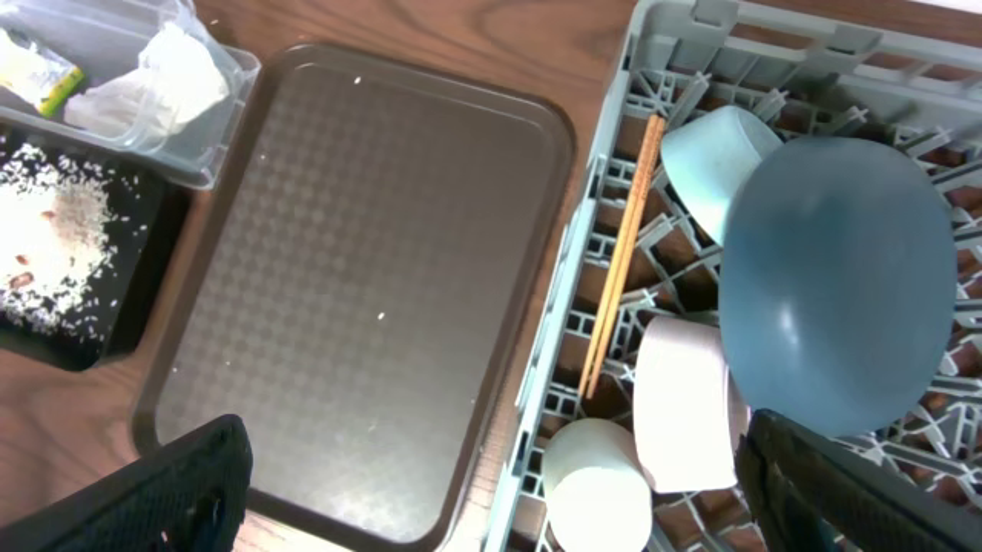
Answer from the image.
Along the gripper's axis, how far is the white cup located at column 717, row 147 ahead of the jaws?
0.253 m
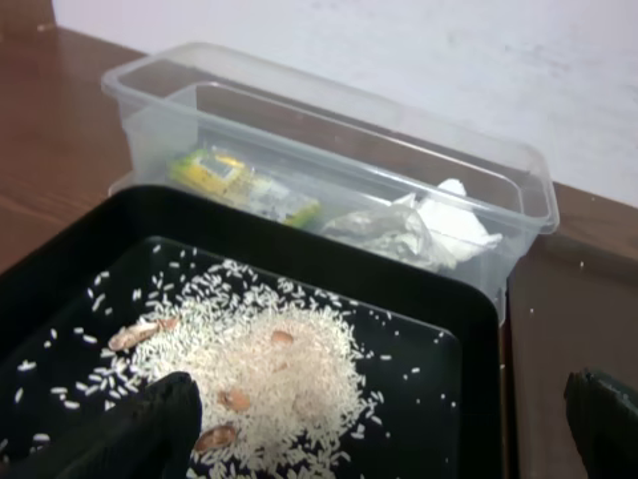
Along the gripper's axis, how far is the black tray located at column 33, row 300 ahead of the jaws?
0.126 m
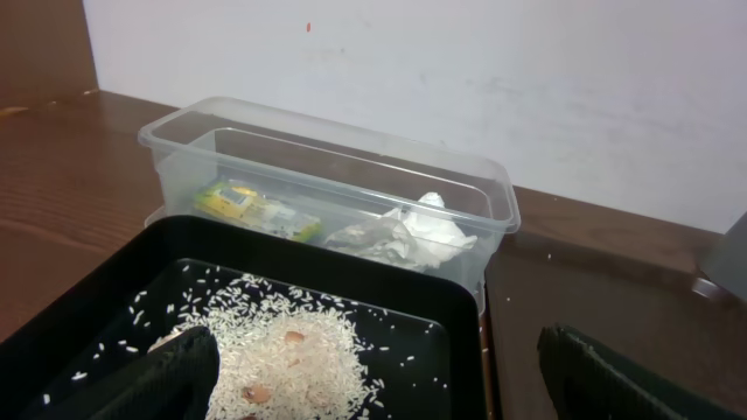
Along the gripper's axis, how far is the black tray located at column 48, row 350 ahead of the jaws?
0.093 m
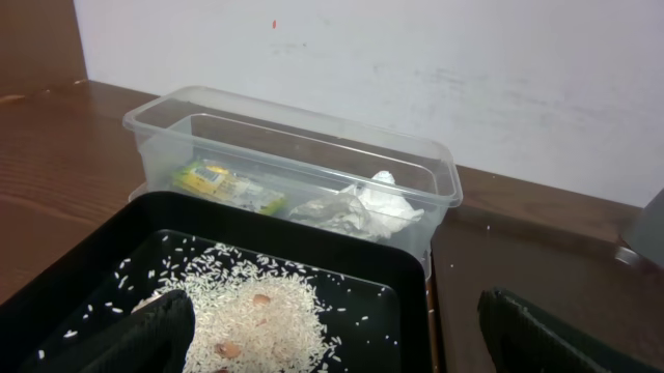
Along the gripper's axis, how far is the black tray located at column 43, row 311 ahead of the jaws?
0.093 m
